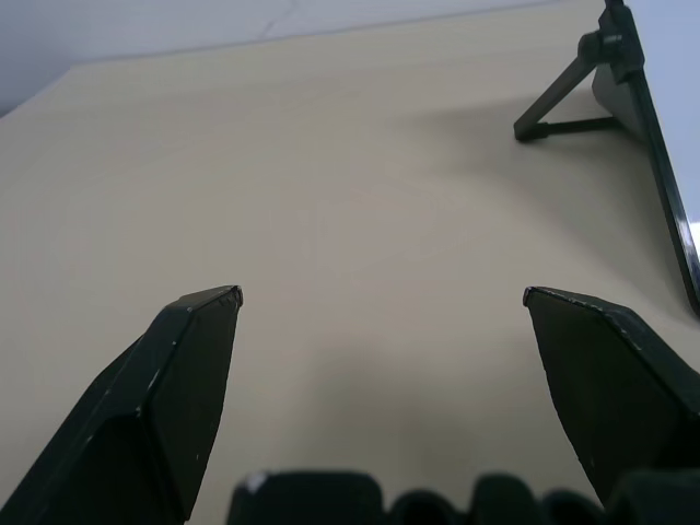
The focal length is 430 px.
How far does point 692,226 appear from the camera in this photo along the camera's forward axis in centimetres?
16.6

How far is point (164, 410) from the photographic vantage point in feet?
0.204

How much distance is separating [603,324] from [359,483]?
4.9cm

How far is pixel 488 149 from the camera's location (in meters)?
0.259

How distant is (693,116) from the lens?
172 mm

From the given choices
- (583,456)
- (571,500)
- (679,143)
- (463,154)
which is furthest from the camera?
(463,154)

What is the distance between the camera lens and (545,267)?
0.186 metres

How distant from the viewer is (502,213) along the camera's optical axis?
216 millimetres

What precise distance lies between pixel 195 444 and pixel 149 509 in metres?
0.011

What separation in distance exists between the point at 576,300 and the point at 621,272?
121mm

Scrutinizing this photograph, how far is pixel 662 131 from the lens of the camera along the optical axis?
17.6 centimetres

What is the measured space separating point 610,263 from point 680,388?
0.142m

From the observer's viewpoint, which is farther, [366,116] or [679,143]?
[366,116]

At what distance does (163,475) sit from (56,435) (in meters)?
0.015

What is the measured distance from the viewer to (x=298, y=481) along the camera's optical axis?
54 mm

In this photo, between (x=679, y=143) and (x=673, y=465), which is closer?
(x=673, y=465)

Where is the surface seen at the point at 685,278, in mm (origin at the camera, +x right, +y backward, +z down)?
(130, -165, 5)

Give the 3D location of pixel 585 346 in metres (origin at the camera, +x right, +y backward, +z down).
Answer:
(0.043, -0.078, 0.015)

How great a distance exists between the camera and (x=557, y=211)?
21.0cm

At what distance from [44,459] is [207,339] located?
29 mm

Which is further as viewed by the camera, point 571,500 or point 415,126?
point 415,126

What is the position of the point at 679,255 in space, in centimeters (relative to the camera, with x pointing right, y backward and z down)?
(12.9, -16.7, -0.4)

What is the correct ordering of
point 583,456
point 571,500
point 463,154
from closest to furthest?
point 571,500 → point 583,456 → point 463,154
